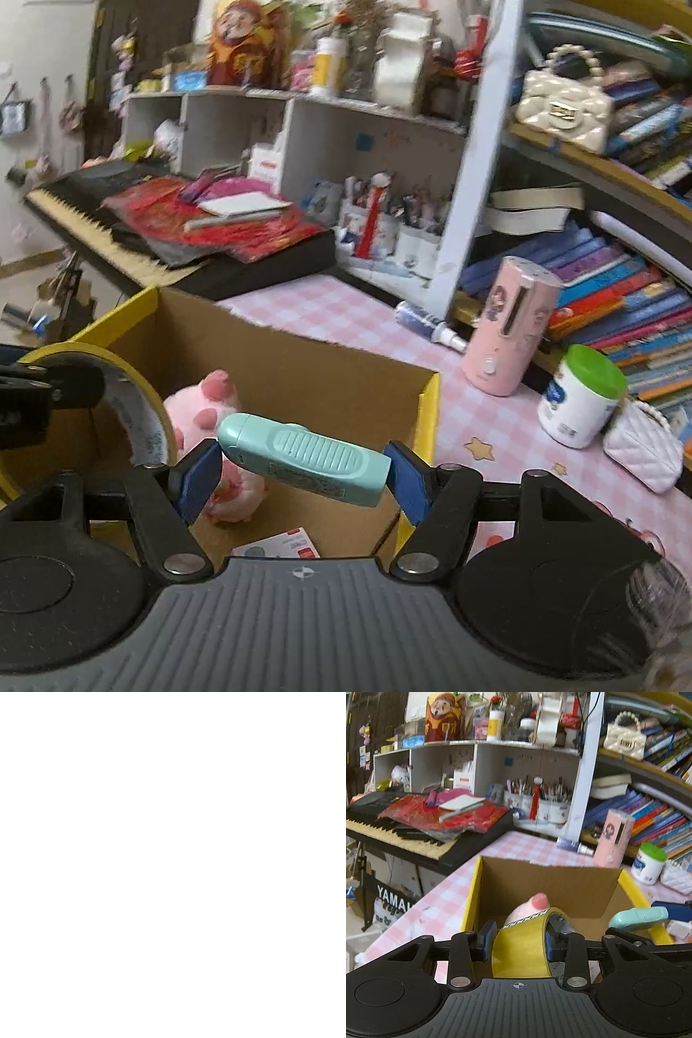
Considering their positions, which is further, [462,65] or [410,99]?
[462,65]

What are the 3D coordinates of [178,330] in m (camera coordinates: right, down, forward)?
(-0.140, -0.013, 0.316)

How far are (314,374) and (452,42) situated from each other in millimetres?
690

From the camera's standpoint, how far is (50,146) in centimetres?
166.6

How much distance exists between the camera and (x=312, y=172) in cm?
83.2

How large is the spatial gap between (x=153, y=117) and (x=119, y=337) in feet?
4.11

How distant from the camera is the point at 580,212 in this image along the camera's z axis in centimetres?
51.0

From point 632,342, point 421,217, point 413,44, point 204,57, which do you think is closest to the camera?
point 413,44

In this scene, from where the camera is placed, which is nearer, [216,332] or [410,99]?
[216,332]

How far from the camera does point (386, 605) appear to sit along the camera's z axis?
4.8 centimetres

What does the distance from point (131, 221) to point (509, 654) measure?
0.73 metres

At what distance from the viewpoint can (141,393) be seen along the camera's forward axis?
0.545 feet

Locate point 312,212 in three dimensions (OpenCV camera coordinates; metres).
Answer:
(-0.070, -0.294, 0.842)

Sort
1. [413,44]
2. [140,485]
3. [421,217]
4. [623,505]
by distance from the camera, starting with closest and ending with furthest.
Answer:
[140,485] < [623,505] < [413,44] < [421,217]

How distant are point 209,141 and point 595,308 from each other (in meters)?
1.04

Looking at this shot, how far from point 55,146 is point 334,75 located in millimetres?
2117

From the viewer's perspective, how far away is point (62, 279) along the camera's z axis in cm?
121.0

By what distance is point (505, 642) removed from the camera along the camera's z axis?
0.125ft

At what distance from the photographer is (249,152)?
3.318 feet

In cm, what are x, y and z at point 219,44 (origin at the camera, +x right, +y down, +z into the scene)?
(-25.7, -67.9, 66.6)

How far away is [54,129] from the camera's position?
1.63m

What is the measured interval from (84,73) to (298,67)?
1995 mm

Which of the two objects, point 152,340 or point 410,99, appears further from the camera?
point 410,99
